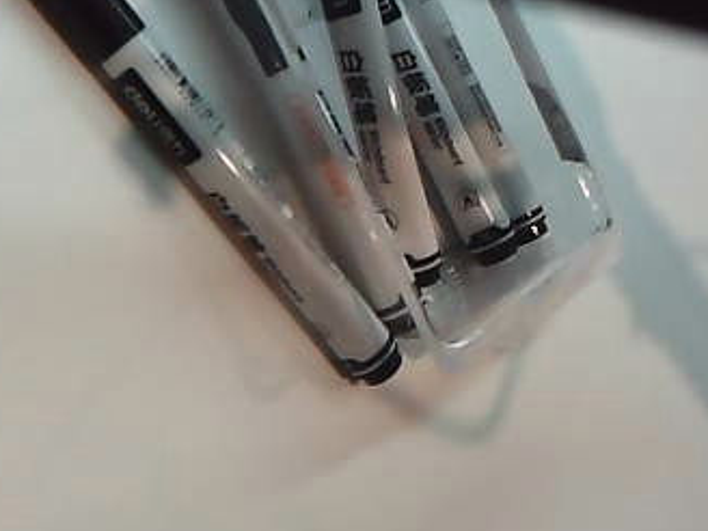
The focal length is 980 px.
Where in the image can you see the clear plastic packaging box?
[551, 255]

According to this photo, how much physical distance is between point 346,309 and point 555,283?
114mm

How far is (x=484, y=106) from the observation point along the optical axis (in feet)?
1.033

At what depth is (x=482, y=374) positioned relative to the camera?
0.315 metres

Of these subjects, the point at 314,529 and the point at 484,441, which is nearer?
the point at 314,529

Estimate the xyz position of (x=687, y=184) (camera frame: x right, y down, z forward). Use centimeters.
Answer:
(13.6, -3.3, 42.0)

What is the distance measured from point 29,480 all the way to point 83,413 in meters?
0.020

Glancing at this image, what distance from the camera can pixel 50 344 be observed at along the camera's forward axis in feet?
0.728

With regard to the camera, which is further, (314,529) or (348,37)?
(348,37)

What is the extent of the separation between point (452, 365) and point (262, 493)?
82 mm

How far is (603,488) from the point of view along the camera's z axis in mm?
340

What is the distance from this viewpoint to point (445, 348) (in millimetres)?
304

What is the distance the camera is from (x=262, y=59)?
26.5cm

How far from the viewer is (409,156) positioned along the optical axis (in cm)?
29.0

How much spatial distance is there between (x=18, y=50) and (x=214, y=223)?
66 millimetres

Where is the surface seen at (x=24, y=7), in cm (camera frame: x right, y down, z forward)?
(-8.1, -6.4, 23.7)

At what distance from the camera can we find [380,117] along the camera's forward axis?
0.286 metres

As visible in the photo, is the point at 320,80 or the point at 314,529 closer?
the point at 314,529
